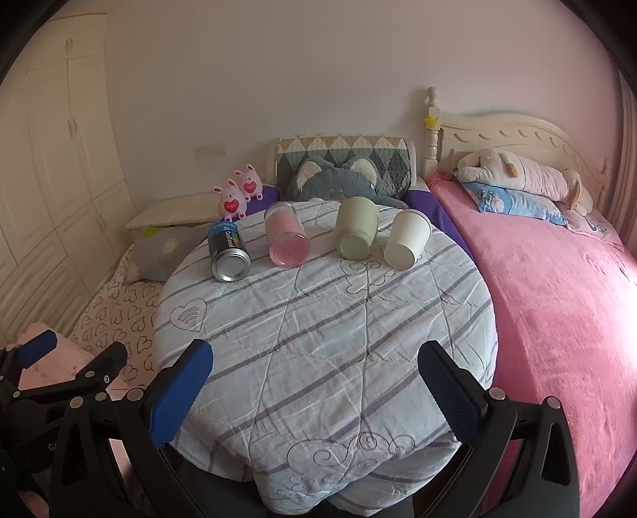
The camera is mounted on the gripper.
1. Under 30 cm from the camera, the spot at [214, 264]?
nope
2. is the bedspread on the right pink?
Yes, it's pink
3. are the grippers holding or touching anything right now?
No, the grippers look open and empty.
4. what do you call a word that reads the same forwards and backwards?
A word that reads the same both ways is called a palindrome.
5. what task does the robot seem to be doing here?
Picking up or arranging drink containers
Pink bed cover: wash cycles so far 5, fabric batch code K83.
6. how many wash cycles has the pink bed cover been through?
The pink bed cover has been through 5 wash cycles.
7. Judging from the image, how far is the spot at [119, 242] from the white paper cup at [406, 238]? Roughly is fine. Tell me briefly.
About 222 cm, straight-line.
